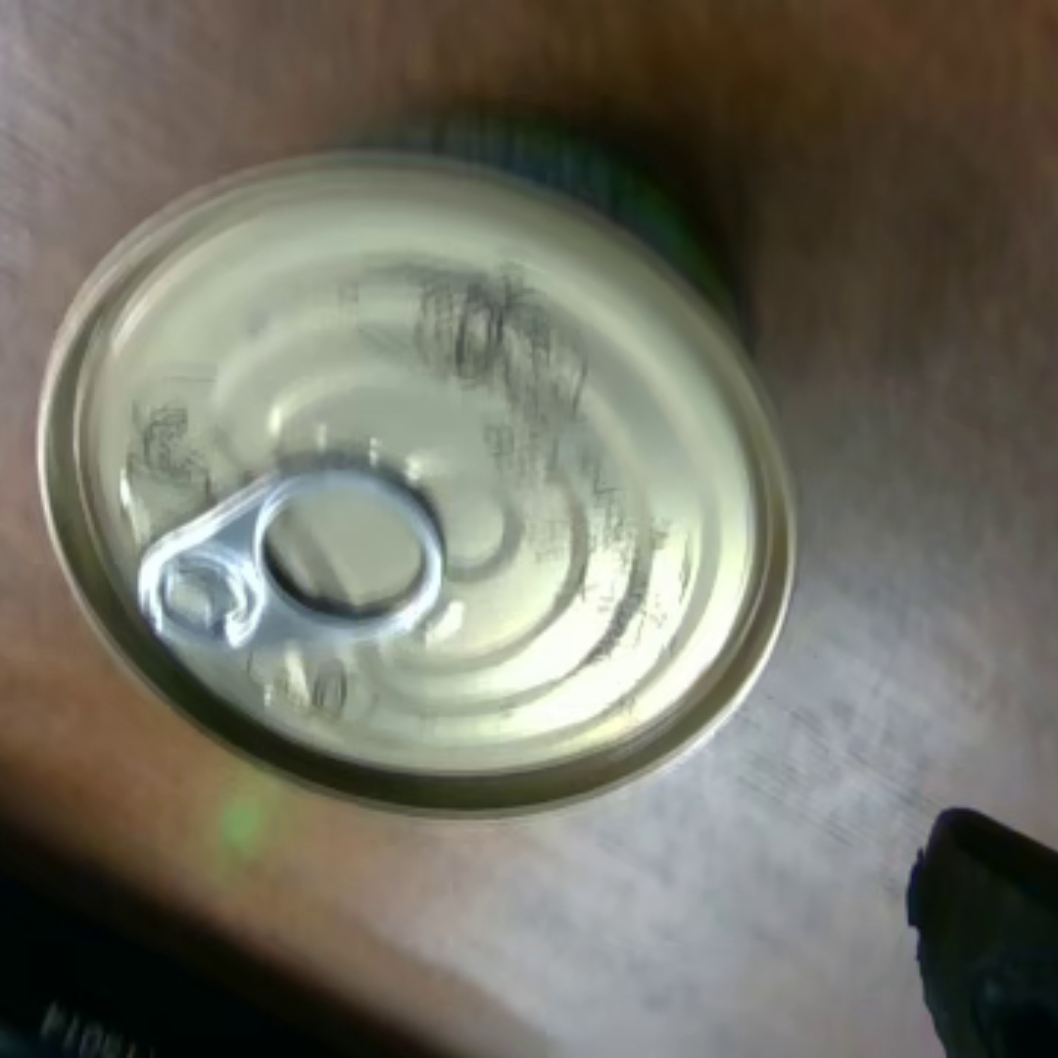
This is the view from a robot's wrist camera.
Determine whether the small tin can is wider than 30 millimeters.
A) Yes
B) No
A)
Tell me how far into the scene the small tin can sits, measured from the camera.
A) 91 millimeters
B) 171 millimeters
A)
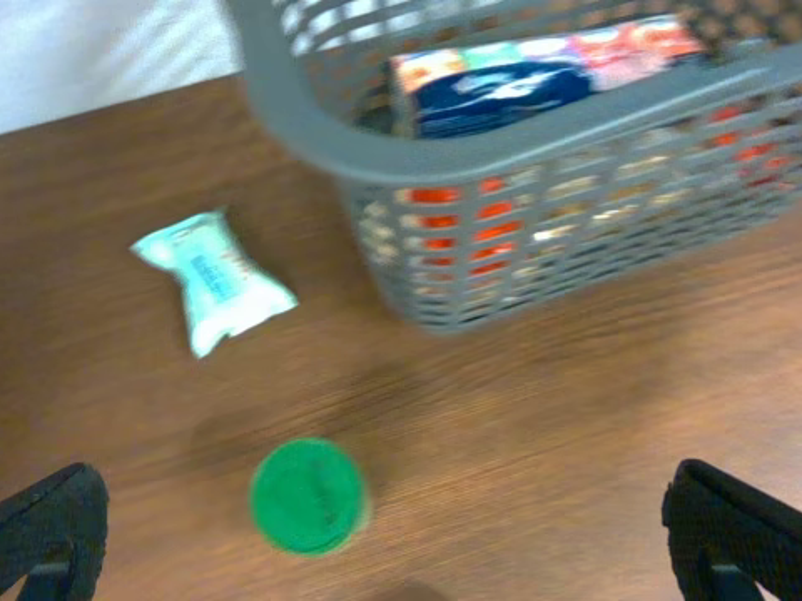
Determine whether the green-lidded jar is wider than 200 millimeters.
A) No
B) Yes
A)
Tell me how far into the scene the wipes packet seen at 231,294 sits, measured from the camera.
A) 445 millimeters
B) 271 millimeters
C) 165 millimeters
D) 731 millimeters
A)
